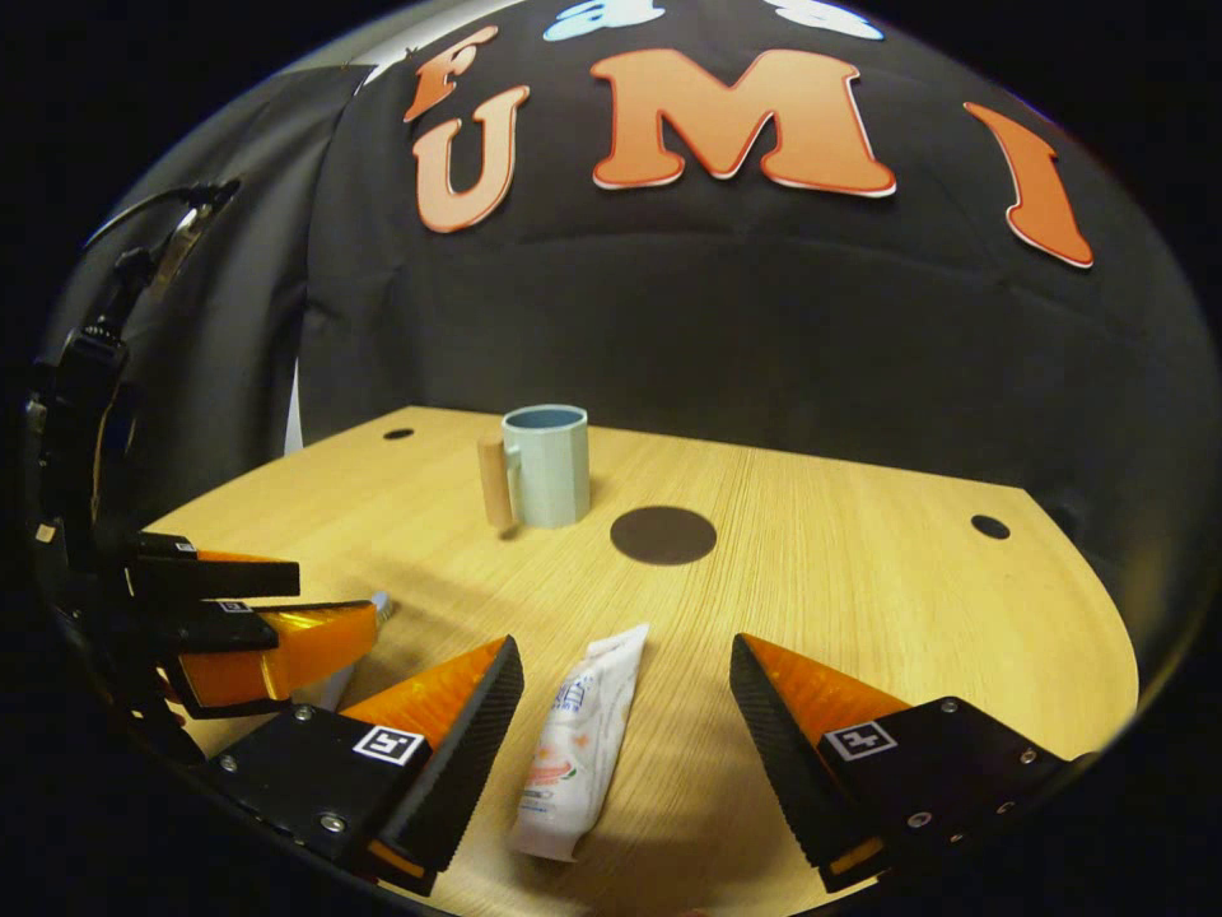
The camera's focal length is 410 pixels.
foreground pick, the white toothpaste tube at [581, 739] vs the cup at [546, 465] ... white toothpaste tube
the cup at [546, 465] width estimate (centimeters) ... 9.3
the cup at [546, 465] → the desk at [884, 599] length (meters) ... 0.308
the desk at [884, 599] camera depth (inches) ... 10.3
